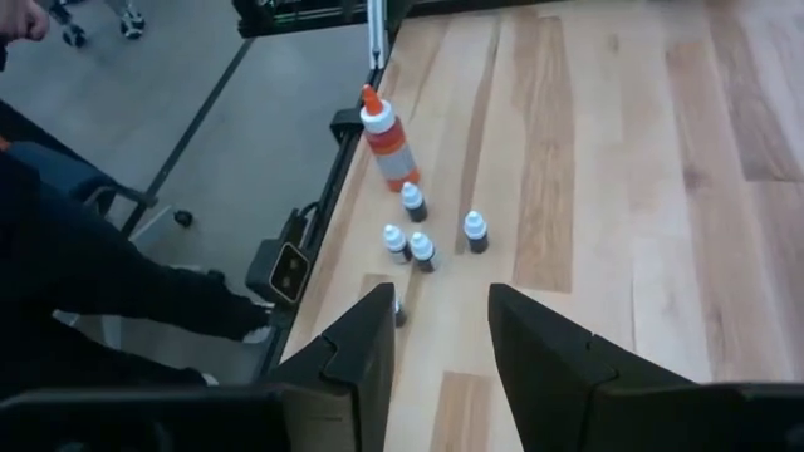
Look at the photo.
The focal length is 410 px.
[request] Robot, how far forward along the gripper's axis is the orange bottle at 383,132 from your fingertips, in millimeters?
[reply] approx. 262mm
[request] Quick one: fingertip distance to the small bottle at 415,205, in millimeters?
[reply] approx. 263mm
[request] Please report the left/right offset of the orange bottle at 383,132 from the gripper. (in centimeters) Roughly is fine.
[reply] left by 3cm
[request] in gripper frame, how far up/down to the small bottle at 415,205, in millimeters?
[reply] down by 54mm
